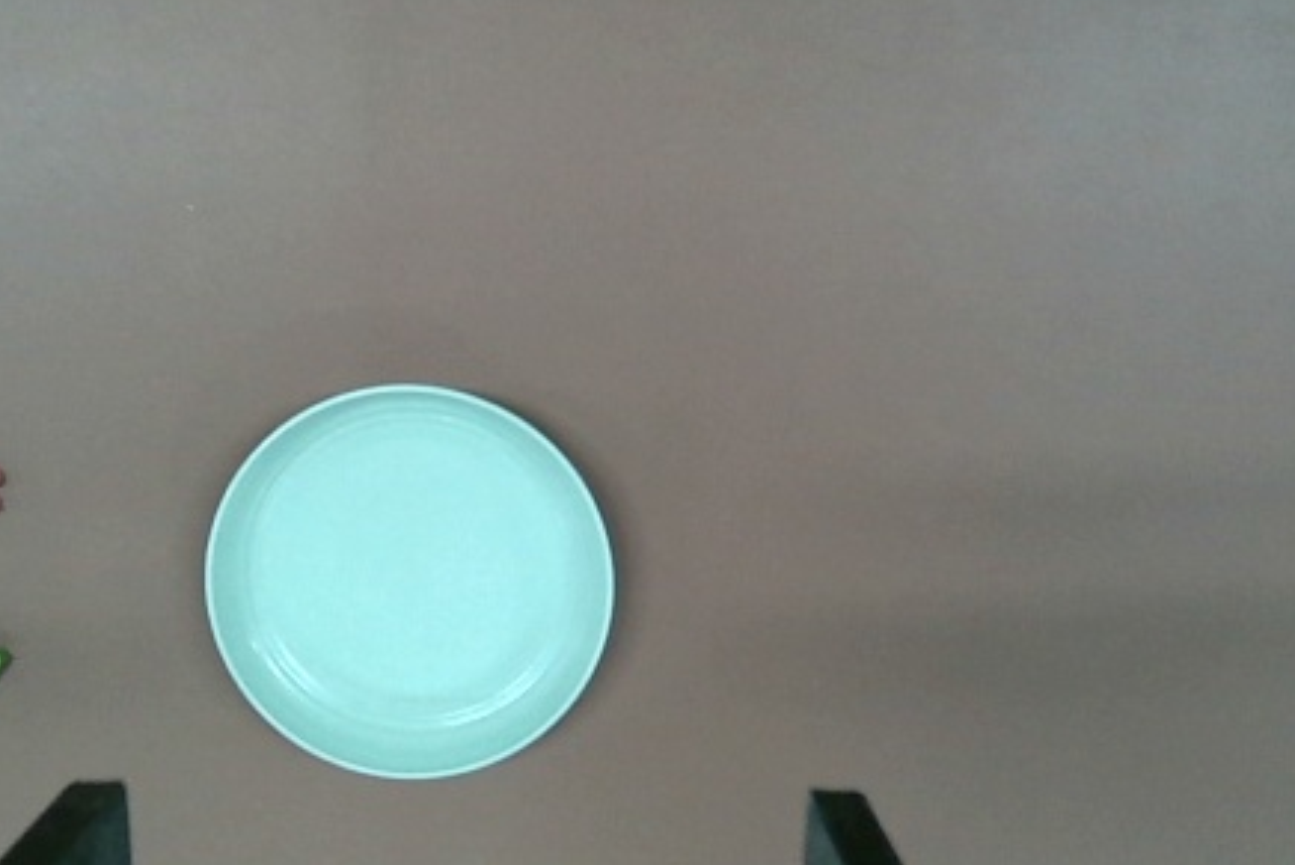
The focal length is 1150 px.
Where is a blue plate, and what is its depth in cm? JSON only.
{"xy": [411, 557], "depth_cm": 57.6}
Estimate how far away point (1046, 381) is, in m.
0.56
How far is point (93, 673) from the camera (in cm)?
59.4
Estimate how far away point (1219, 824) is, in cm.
59.4
